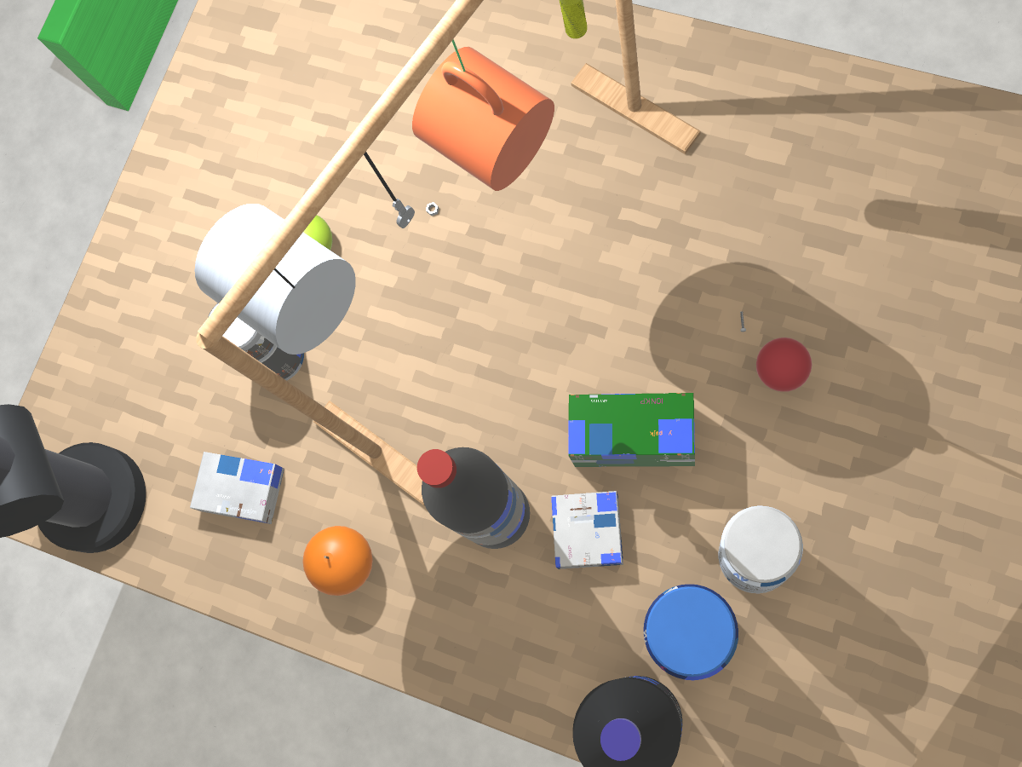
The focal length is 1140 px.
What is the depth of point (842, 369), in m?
1.210
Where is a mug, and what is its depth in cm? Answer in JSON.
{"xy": [277, 300], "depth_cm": 88.6}
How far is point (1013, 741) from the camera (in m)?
1.100
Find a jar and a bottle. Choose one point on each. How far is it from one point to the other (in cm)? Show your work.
Jar: pixel (691, 631), depth ≈ 104.0 cm
Bottle: pixel (473, 497), depth ≈ 101.1 cm
Difference in the image plane ≈ 23.4 cm
Depth difference = 104.0 - 101.1 = 2.9 cm
Total distance = √(difference in the image plane² + depth difference²) = √(23.4² + 2.9²) = 23.6 cm
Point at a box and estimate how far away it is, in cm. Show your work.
Pixel: (587, 530)
Edge pixels: (584, 494), (589, 566)
Size in pixels = √((589 - 584)² + (566 - 494)²) = 72 px
Actual size ≈ 7.5 cm
Depth = focal length × actual size / size in pixels = 1140 × 7.5 / 72 = 118.8 cm
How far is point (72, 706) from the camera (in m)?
2.002
